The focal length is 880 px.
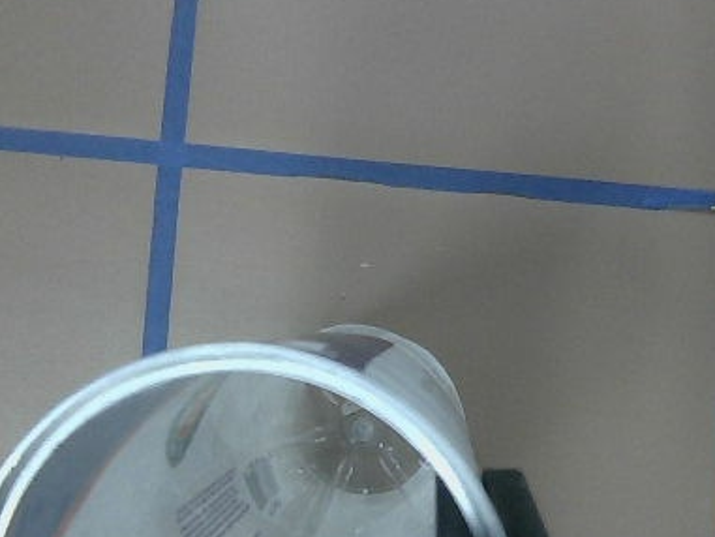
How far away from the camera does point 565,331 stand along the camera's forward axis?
34.6cm

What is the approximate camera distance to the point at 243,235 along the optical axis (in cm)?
35.5

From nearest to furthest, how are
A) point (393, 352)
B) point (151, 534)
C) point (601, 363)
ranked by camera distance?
1. point (151, 534)
2. point (393, 352)
3. point (601, 363)

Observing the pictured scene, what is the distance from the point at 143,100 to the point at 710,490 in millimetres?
276

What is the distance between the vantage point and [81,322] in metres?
0.357

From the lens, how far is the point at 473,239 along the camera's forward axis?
0.350 metres

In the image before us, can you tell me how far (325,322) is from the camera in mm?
352

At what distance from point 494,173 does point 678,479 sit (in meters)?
0.143

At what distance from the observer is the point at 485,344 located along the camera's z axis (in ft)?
1.141

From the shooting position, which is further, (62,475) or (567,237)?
(567,237)

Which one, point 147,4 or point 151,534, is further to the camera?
point 147,4

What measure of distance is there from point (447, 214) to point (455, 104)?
4.4 cm

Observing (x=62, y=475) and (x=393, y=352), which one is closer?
(x=62, y=475)

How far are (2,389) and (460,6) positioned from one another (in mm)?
238

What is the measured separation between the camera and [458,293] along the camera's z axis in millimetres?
350

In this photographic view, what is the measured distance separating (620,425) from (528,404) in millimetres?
38

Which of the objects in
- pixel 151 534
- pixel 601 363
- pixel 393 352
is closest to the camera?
pixel 151 534

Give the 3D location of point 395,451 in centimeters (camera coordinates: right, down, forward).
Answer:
(1.4, 6.8, 32.3)

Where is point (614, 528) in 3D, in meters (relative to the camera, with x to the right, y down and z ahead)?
(0.103, 0.104, 0.341)

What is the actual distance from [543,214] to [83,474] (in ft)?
0.713

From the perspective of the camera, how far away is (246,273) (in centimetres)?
35.5

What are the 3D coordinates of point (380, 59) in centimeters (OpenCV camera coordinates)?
(0.9, -8.3, 35.6)

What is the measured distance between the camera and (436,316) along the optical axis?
1.147ft
